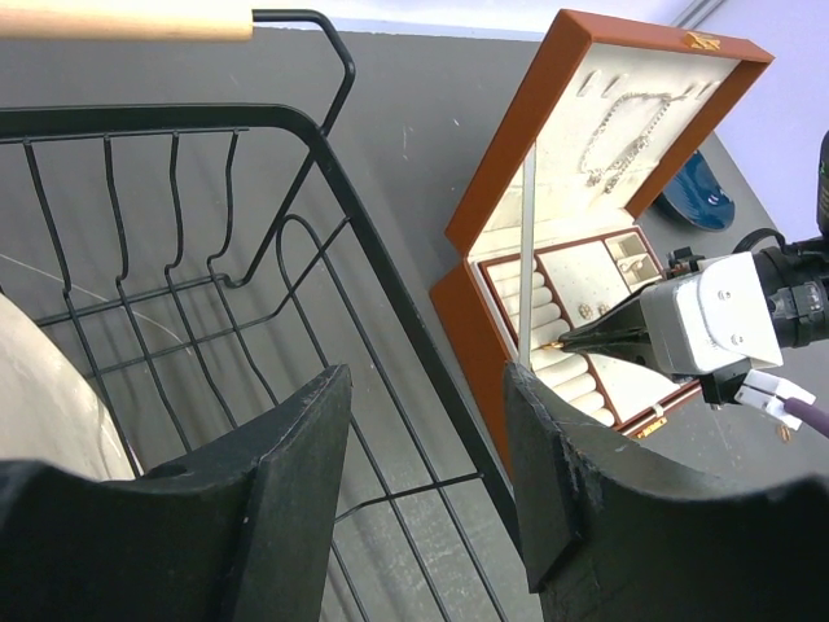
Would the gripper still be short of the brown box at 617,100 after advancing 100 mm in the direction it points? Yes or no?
Yes
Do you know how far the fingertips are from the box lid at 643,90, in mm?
313
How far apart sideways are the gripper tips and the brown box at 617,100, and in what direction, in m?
right 0.13
